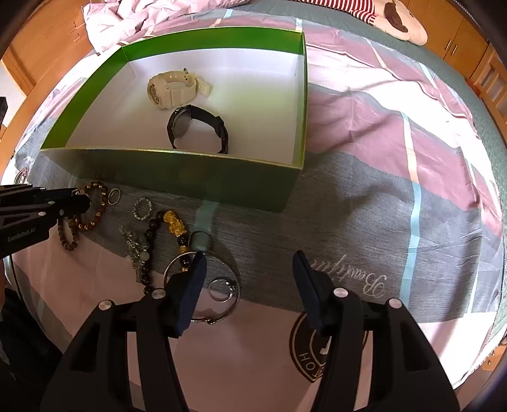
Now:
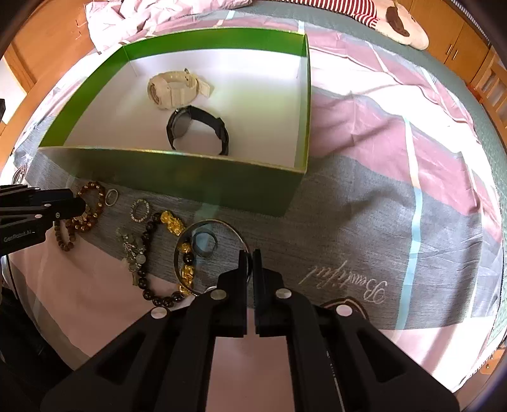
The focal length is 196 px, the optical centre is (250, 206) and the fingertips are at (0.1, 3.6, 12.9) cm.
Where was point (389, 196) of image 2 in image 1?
[387, 191]
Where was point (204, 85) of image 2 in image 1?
[203, 84]
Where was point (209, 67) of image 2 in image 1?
[208, 67]
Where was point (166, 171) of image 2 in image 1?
[167, 170]
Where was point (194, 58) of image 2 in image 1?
[192, 58]
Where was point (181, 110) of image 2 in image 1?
[181, 109]
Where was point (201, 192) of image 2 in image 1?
[201, 190]
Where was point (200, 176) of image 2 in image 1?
[200, 174]
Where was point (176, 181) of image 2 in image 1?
[177, 180]
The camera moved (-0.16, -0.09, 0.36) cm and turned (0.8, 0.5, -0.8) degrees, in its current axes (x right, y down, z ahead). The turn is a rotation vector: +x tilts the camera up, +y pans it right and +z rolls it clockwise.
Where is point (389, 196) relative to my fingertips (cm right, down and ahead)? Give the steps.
Match in image 1: (387, 191)
Lens distortion: too large to triangulate
Depth ≈ 15.6 cm
Right of the camera ≈ 13.7 cm
Down from the camera ≈ -1.0 cm
Offset = (right, down, depth) − fingertips = (13.7, -1.0, 15.6) − (0.1, 3.6, 12.9) = (13.6, -4.6, 2.7) cm
Is that point where the fingertips would close? no
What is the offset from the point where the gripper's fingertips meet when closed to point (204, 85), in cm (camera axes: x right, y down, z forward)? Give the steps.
Match in image 1: (203, 84)
Lens distortion: too large to triangulate
Depth ≈ 19.3 cm
Right of the camera ≈ -5.3 cm
Down from the camera ≈ -14.3 cm
Offset = (right, down, depth) − fingertips = (-5.3, -14.3, 19.3) − (0.1, 3.6, 12.9) = (-5.4, -17.9, 6.4) cm
Is that point where the fingertips would close? no
